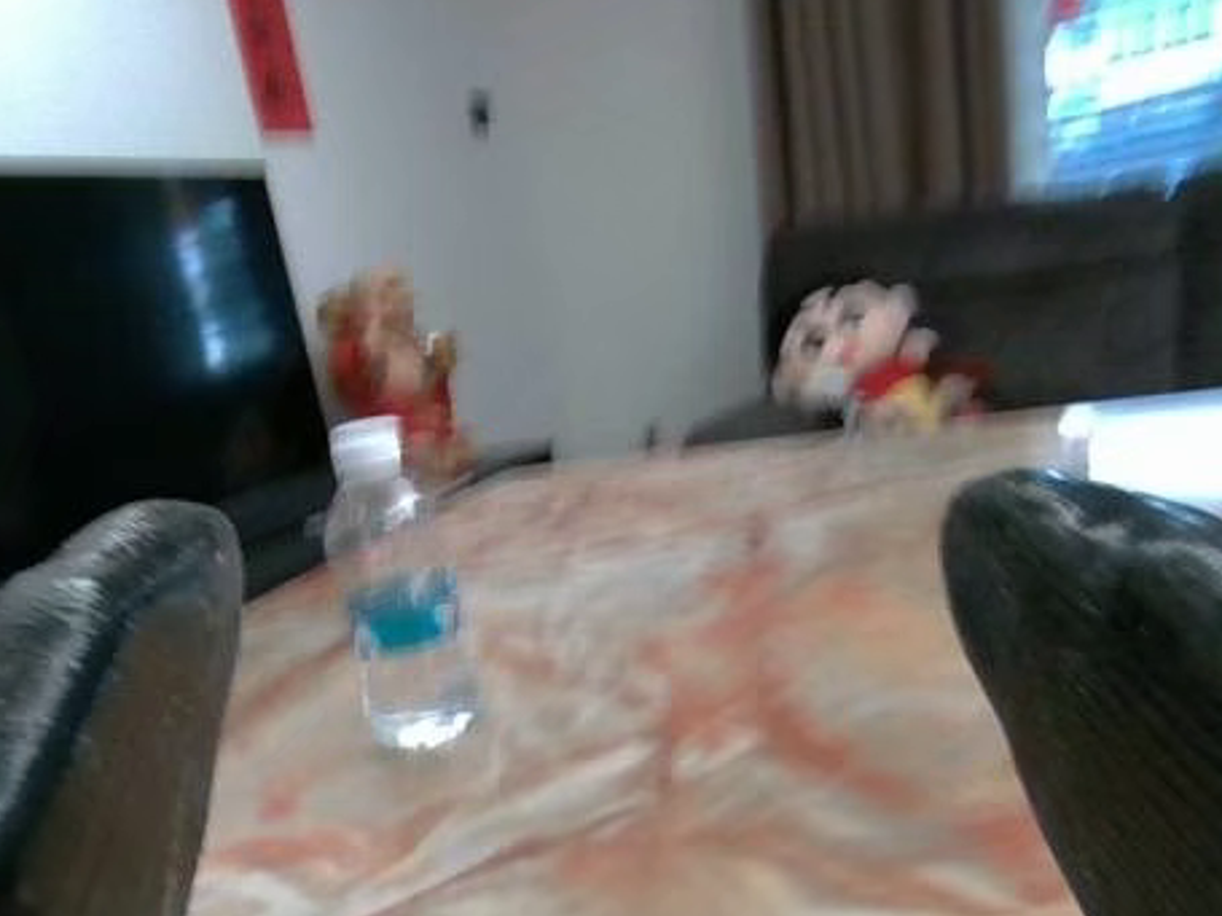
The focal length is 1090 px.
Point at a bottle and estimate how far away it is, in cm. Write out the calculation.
Pixel: (401, 589)
Edges: (357, 423), (434, 747)
Size in pixels = sqrt((434 - 357)^2 + (747 - 423)^2) = 333 px
Physical size ≈ 14.4 cm
Depth = focal length * physical size / size in pixels = 1090 * 14.4 / 333 = 47.1 cm
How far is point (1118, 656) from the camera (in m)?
0.073
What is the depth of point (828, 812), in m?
0.360
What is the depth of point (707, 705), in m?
0.463
